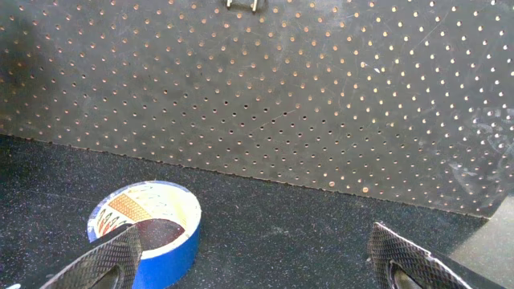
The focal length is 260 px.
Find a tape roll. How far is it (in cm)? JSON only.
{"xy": [156, 205], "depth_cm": 25.8}
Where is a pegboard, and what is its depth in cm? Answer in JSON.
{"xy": [341, 96], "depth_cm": 32.8}
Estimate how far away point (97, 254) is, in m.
0.073
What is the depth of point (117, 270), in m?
0.082
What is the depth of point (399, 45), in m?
0.300
